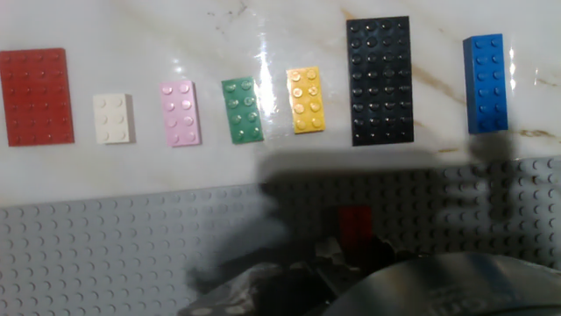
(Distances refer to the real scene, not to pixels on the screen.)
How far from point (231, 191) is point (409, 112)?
10.1 cm

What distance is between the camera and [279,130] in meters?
0.207

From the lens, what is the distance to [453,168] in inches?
8.32

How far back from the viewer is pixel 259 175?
20.9 centimetres

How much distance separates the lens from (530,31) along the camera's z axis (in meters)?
0.207

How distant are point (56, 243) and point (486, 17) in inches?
9.89

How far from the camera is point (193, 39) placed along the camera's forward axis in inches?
7.97

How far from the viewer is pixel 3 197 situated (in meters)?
0.204

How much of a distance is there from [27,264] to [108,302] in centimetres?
4.5

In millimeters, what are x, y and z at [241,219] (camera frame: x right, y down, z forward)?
(-24, 31, 208)

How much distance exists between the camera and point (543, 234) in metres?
0.214

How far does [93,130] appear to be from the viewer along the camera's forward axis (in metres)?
0.204

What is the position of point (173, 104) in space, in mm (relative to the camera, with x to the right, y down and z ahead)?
(-56, -28, 198)

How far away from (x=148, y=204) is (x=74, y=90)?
0.224ft

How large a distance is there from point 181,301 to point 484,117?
18.4cm

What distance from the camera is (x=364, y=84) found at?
205 mm

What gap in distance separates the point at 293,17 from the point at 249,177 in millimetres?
85

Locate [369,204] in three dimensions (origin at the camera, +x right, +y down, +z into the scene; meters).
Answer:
(0.044, 0.023, 0.211)
